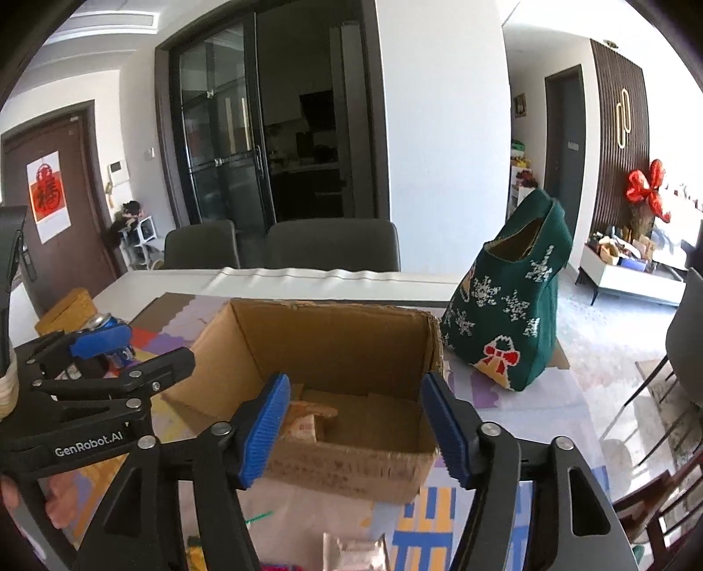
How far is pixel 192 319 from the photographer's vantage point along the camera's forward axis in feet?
1.752

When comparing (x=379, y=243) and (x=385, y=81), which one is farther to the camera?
(x=385, y=81)

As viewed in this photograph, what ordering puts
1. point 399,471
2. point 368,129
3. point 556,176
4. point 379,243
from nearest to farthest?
point 399,471, point 379,243, point 368,129, point 556,176

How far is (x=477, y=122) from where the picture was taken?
3.112 ft

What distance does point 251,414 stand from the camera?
8.7cm

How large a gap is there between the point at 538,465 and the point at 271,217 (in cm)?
170.6

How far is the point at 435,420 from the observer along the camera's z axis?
9.7 cm

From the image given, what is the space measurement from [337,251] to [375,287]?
0.529ft

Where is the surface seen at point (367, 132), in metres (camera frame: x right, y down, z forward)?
(0.063, -0.897, 1.231)

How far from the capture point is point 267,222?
5.168 feet

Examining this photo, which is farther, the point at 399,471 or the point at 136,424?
the point at 399,471

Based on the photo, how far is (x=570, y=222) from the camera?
2.070 m

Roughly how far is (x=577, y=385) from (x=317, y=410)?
390mm

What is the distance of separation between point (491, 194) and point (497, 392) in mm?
1137

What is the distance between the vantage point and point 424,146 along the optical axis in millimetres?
1075

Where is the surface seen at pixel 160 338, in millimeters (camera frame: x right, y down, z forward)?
(-430, 80, 479)

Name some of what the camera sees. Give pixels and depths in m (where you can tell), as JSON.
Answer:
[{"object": "green knitted bag", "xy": [510, 316], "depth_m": 0.288}, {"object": "bench", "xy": [308, 277], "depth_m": 0.656}, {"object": "pale silvery packet", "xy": [354, 551]}]

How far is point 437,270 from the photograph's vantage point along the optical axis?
1428 mm
